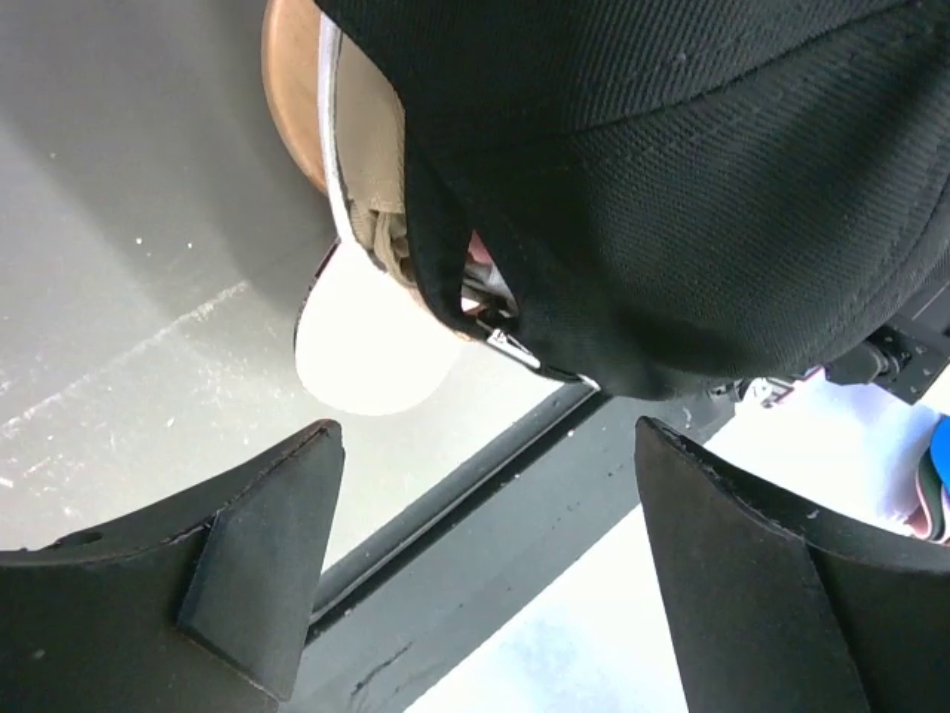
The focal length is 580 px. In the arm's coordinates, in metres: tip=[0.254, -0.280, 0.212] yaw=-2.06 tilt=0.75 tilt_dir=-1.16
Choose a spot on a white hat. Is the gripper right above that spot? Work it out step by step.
White hat: at (374, 355)
Spot straight below the gripper: (373, 347)
Error right in the picture ≈ 0.001 m
Error up in the picture ≈ -0.005 m
Picture right, in the arm's axes = (cos(yaw), sin(yaw)) = (cos(-2.06), sin(-2.06)) = (-0.470, -0.883)
Picture up, in the arm's axes = (-sin(yaw), cos(yaw)) = (0.883, -0.470)
Move = error right * picture right + error up * picture up = 0.001 * (-0.470, -0.883) + (-0.005) * (0.883, -0.470) = (-0.005, 0.001) m
New position = tip + move = (0.254, -0.280) + (-0.005, 0.001) = (0.249, -0.279) m
Distance to move = sqrt((-0.005)^2 + 0.001^2) = 0.005 m
Lined up (within 0.02 m)? 0.005 < 0.02, so yes
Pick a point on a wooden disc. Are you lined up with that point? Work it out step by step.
Wooden disc: at (291, 21)
Spot straight below the gripper: (373, 347)
Error right in the picture ≈ 0.001 m
Error up in the picture ≈ 0.130 m
Picture right, in the arm's axes = (cos(yaw), sin(yaw)) = (cos(-2.06), sin(-2.06)) = (-0.470, -0.883)
Picture up, in the arm's axes = (-sin(yaw), cos(yaw)) = (0.883, -0.470)
Move = error right * picture right + error up * picture up = 0.001 * (-0.470, -0.883) + 0.130 * (0.883, -0.470) = (0.114, -0.062) m
New position = tip + move = (0.254, -0.280) + (0.114, -0.062) = (0.368, -0.342) m
Distance to move = sqrt(0.114^2 + (-0.062)^2) = 0.130 m
Lined up (within 0.02 m)? 0.130 >= 0.02, so no
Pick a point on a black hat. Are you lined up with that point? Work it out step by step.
Black hat: at (701, 184)
Spot straight below the gripper: (373, 347)
Error right in the picture ≈ 0.011 m
Error up in the picture ≈ 0.062 m
Picture right, in the arm's axes = (cos(yaw), sin(yaw)) = (cos(-2.06), sin(-2.06)) = (-0.470, -0.883)
Picture up, in the arm's axes = (-sin(yaw), cos(yaw)) = (0.883, -0.470)
Move = error right * picture right + error up * picture up = 0.011 * (-0.470, -0.883) + 0.062 * (0.883, -0.470) = (0.050, -0.039) m
New position = tip + move = (0.254, -0.280) + (0.050, -0.039) = (0.304, -0.319) m
Distance to move = sqrt(0.050^2 + (-0.039)^2) = 0.063 m
Lined up (within 0.02 m)? 0.063 >= 0.02, so no
